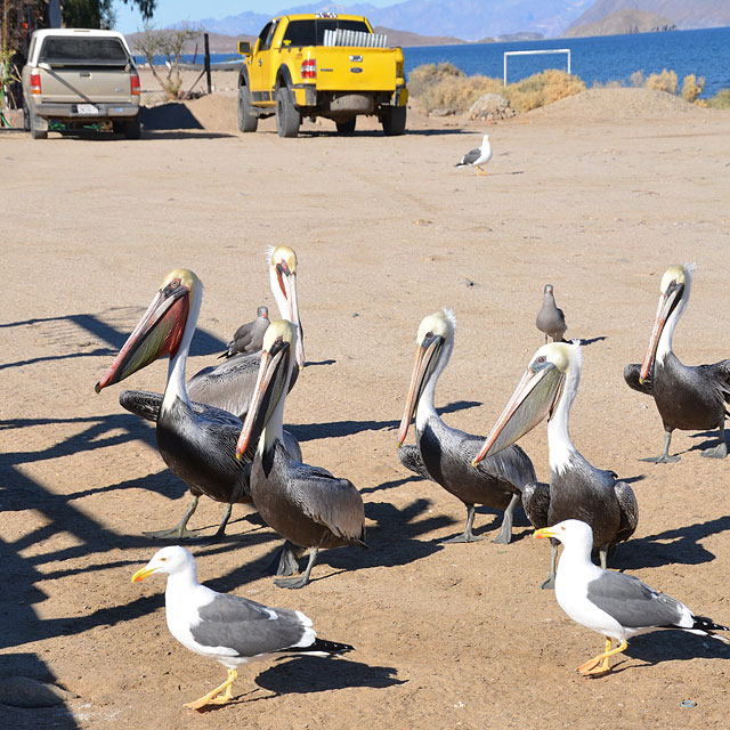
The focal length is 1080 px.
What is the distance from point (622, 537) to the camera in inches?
189

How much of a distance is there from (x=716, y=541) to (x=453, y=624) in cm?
156

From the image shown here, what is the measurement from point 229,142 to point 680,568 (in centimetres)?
2030

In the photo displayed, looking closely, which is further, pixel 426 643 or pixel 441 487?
pixel 441 487

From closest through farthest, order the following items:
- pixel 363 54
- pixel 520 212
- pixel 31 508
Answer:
pixel 31 508 < pixel 520 212 < pixel 363 54

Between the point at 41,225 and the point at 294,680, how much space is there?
36.0 ft

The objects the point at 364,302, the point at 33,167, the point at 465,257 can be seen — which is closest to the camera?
the point at 364,302

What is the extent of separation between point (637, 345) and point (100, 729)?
19.4ft

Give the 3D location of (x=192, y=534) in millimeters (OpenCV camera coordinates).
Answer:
(-857, 840, 5367)

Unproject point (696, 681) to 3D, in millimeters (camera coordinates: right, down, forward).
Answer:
(1215, 1160, 3969)

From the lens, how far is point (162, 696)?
3885 mm

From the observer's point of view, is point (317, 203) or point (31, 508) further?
point (317, 203)

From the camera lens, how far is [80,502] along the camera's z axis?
5676mm

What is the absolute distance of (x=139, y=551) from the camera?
5.10m

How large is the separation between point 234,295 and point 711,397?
512 cm

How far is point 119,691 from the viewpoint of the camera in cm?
388

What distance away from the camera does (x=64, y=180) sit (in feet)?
58.1

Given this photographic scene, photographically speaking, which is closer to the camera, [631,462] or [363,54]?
[631,462]

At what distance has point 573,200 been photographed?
50.8 ft

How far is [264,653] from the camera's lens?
3754 mm

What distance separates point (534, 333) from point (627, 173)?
32.6 feet

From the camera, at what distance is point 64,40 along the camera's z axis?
73.0 ft

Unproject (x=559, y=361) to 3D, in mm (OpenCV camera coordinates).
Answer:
(844, -17, 4695)
